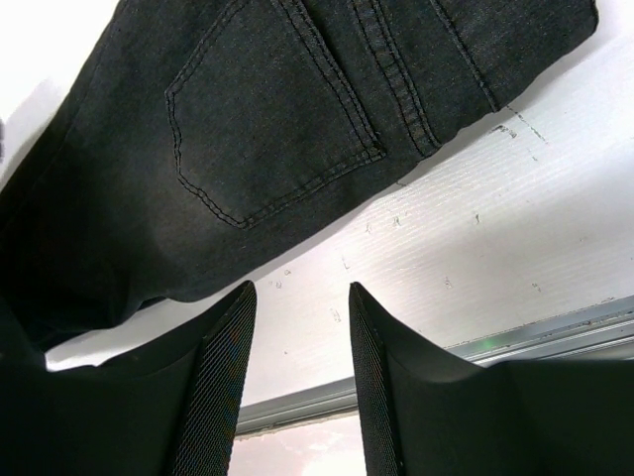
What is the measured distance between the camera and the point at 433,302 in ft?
0.916

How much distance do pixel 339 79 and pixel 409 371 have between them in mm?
190

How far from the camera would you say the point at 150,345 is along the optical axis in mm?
86

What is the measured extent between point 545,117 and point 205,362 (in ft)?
0.724

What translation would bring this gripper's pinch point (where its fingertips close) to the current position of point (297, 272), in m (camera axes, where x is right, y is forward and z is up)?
(-0.009, 0.160, -0.006)

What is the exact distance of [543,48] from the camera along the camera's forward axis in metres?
0.186

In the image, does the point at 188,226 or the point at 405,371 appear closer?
the point at 405,371

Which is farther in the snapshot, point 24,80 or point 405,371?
point 24,80

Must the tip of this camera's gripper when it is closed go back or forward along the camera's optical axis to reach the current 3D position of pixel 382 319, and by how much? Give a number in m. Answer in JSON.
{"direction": "back", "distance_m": 0.046}

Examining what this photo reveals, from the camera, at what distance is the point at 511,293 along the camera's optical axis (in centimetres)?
25.7

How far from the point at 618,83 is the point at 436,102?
9.2 centimetres

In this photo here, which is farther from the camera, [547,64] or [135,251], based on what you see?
[135,251]

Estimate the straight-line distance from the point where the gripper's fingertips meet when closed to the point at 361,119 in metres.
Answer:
0.117

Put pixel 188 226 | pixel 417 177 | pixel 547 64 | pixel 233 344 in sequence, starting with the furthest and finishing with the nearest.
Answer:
pixel 188 226 → pixel 417 177 → pixel 547 64 → pixel 233 344

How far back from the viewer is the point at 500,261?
0.252 meters

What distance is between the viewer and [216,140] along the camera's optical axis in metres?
0.257

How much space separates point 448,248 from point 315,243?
9.5 centimetres

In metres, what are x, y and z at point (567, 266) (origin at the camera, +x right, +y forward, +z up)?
(0.155, 0.239, -0.014)

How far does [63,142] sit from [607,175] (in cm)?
39.7

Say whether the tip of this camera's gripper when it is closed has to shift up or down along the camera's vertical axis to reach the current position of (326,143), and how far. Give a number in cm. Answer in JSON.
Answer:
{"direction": "up", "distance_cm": 7.7}

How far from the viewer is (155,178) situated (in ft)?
0.970

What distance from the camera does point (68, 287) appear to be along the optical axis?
1.275 ft

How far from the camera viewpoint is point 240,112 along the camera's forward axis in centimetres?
24.4

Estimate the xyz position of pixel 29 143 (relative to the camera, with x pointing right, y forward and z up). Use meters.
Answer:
(-0.267, 0.356, 0.093)

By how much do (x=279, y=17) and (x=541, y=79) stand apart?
148 mm

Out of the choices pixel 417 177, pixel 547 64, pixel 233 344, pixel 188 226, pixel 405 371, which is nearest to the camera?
pixel 405 371

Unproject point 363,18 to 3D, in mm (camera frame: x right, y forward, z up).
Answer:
(24, 206, 121)
